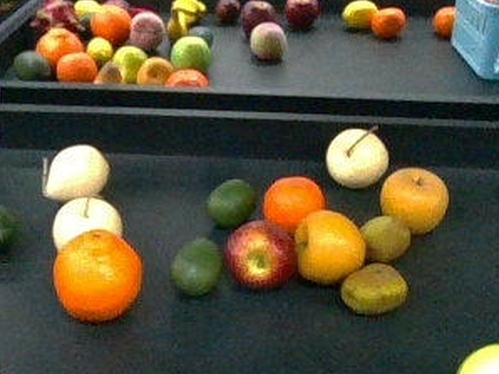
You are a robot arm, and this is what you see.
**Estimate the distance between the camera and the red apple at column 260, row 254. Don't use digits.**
seventy-seven centimetres

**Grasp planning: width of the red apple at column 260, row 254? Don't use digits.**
eight centimetres

